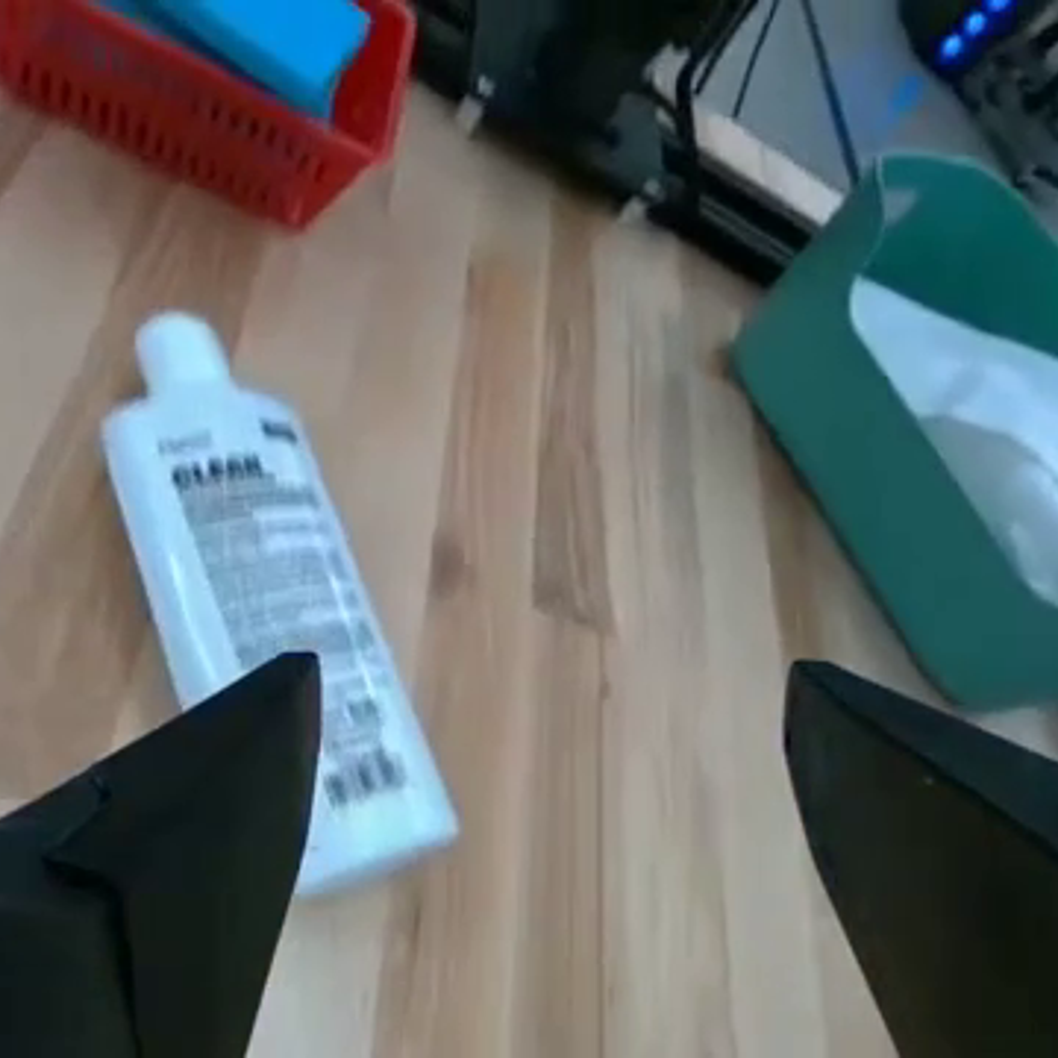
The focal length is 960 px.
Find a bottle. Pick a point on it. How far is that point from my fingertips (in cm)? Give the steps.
Where the fingertips would meet: pixel (557, 698), depth ~ 10.9 cm
Bottle: pixel (233, 524), depth ~ 27.3 cm
Ahead = object depth - fingertip depth = 27.3 - 10.9 = 16.4 cm
Right of the fingertips ~ -7.6 cm
Down from the fingertips ~ -2.2 cm
Straight-line distance = sqrt(ahead**2 + right**2 + down**2) = sqrt(16.4**2 + (-7.6)**2 + (-2.2)**2) = 18.2 cm
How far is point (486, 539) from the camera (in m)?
0.367
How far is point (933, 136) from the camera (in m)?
3.980
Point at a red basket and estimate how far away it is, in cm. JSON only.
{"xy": [116, 77], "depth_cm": 33.6}
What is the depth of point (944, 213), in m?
0.535
